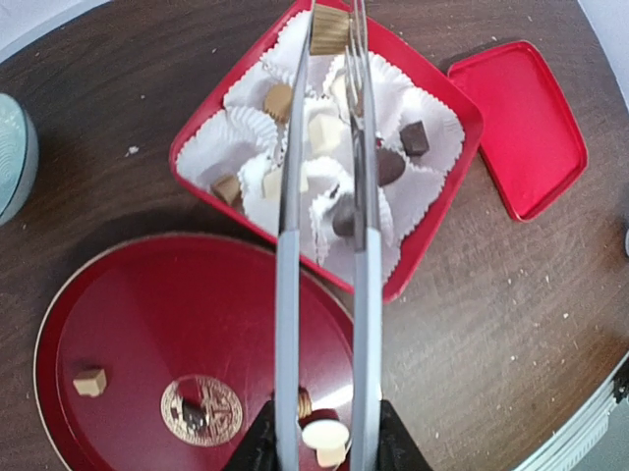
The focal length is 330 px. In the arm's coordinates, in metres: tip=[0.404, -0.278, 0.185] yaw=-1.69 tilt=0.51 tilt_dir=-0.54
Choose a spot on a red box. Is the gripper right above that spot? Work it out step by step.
Red box: pixel (385, 43)
Where the gripper would land: (279, 319)
Gap right in the picture ≈ 0.076 m
Gap up in the picture ≈ 0.223 m
Picture right, in the arm's axes = (cos(yaw), sin(yaw)) = (cos(-1.69), sin(-1.69)) = (-0.119, -0.993)
Picture up, in the arm's axes = (-sin(yaw), cos(yaw)) = (0.993, -0.119)
Move = gap right × picture right + gap up × picture up = 0.076 × (-0.119, -0.993) + 0.223 × (0.993, -0.119) = (0.212, -0.102) m
New position = tip + move = (0.404, -0.278) + (0.212, -0.102) = (0.616, -0.380) m
Distance to move = √(0.212² + (-0.102)²) = 0.235 m
Lined up (within 0.02 m)? 0.235 ≥ 0.02, so no
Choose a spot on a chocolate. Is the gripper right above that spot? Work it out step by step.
Chocolate: pixel (414, 136)
Where the gripper would land: (279, 319)
Gap right in the picture ≈ 0.107 m
Gap up in the picture ≈ 0.151 m
Picture right, in the arm's axes = (cos(yaw), sin(yaw)) = (cos(-1.69), sin(-1.69)) = (-0.119, -0.993)
Picture up, in the arm's axes = (-sin(yaw), cos(yaw)) = (0.993, -0.119)
Move = gap right × picture right + gap up × picture up = 0.107 × (-0.119, -0.993) + 0.151 × (0.993, -0.119) = (0.137, -0.124) m
New position = tip + move = (0.404, -0.278) + (0.137, -0.124) = (0.541, -0.402) m
Distance to move = √(0.137² + (-0.124)²) = 0.185 m
Lined up (within 0.02 m)? 0.185 ≥ 0.02, so no
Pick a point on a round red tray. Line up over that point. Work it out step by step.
Round red tray: pixel (171, 313)
Where the gripper would land: (279, 319)
Gap right in the picture ≈ -0.087 m
Gap up in the picture ≈ 0.005 m
Picture right, in the arm's axes = (cos(yaw), sin(yaw)) = (cos(-1.69), sin(-1.69)) = (-0.119, -0.993)
Picture up, in the arm's axes = (-sin(yaw), cos(yaw)) = (0.993, -0.119)
Move = gap right × picture right + gap up × picture up = -0.087 × (-0.119, -0.993) + 0.005 × (0.993, -0.119) = (0.015, 0.086) m
New position = tip + move = (0.404, -0.278) + (0.015, 0.086) = (0.419, -0.192) m
Distance to move = √(0.015² + 0.086²) = 0.087 m
Already lined up (within 0.02 m)? 0.087 ≥ 0.02, so no
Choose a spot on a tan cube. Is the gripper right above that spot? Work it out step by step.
Tan cube: pixel (90, 383)
Where the gripper would land: (279, 319)
Gap right in the picture ≈ -0.159 m
Gap up in the picture ≈ -0.052 m
Picture right, in the arm's axes = (cos(yaw), sin(yaw)) = (cos(-1.69), sin(-1.69)) = (-0.119, -0.993)
Picture up, in the arm's axes = (-sin(yaw), cos(yaw)) = (0.993, -0.119)
Move = gap right × picture right + gap up × picture up = -0.159 × (-0.119, -0.993) + (-0.052) × (0.993, -0.119) = (-0.033, 0.164) m
New position = tip + move = (0.404, -0.278) + (-0.033, 0.164) = (0.371, -0.114) m
Distance to move = √((-0.033)² + 0.164²) = 0.167 m
Lined up (within 0.02 m)? 0.167 ≥ 0.02, so no
